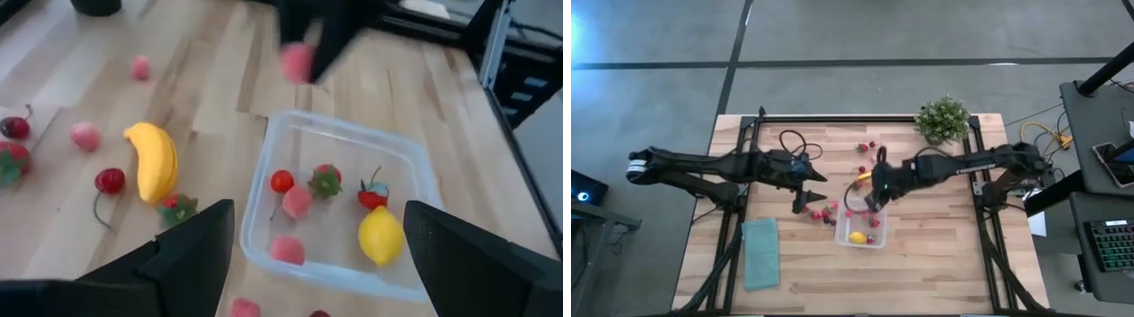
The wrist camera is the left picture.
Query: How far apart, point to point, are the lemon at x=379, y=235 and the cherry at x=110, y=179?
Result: 25.6 centimeters
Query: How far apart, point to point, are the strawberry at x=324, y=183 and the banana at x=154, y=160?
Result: 16.9 centimeters
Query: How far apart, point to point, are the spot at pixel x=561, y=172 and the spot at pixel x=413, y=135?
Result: 196.4 centimeters
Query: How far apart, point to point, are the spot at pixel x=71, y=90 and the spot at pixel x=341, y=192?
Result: 33.6 centimeters
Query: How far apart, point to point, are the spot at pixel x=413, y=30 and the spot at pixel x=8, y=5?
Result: 63.0 centimeters
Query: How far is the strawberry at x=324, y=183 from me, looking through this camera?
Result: 33.6 centimeters
